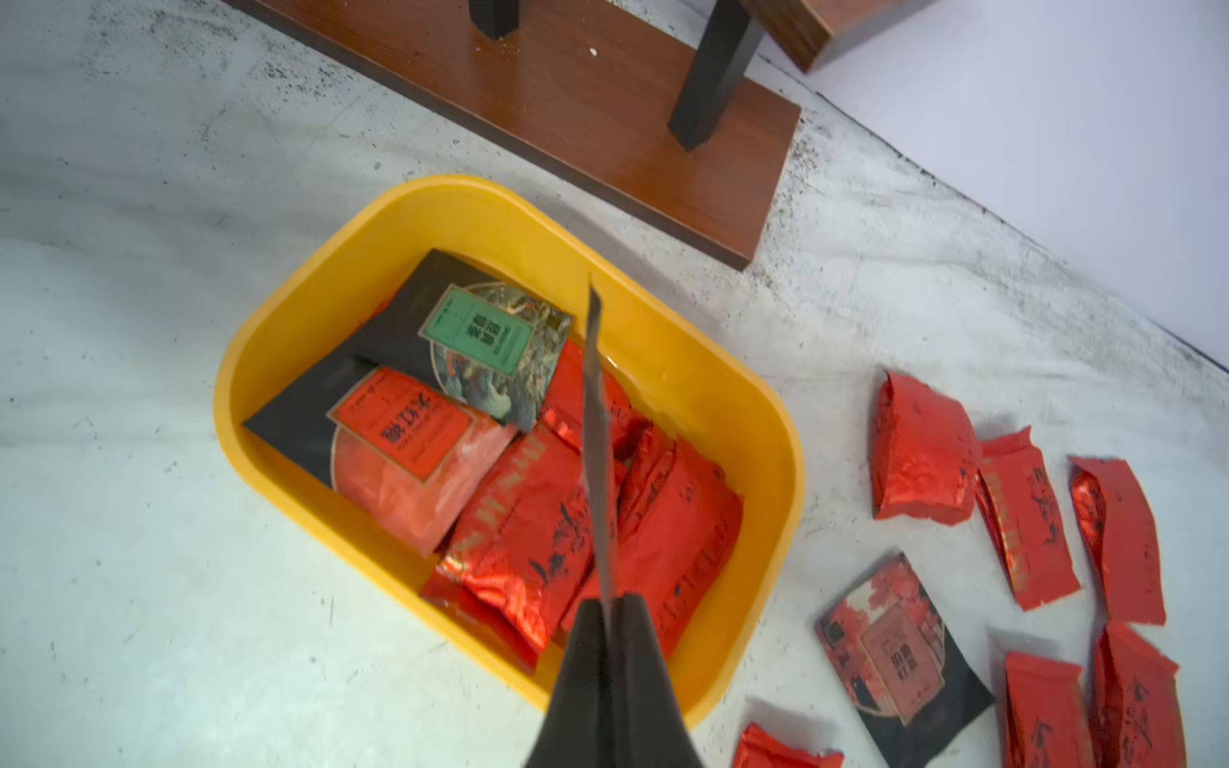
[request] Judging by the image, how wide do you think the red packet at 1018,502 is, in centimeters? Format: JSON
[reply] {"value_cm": 5.2}
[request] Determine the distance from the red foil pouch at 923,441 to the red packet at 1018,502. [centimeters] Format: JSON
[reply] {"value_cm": 8.9}
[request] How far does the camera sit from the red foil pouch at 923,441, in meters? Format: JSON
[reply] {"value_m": 0.274}
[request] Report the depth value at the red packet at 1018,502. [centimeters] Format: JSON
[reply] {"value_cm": 29.2}
